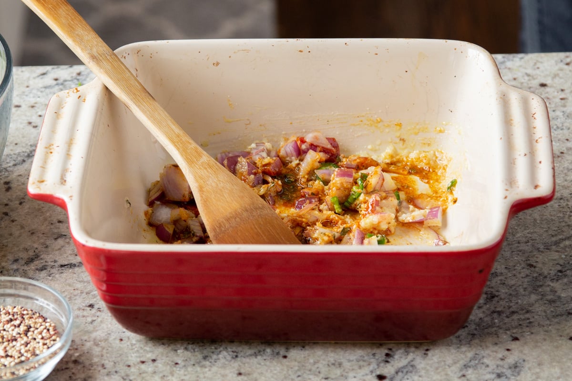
please estimate depth for the dish handle near (528,152)
Measure in inches. Answer: 20.1 in
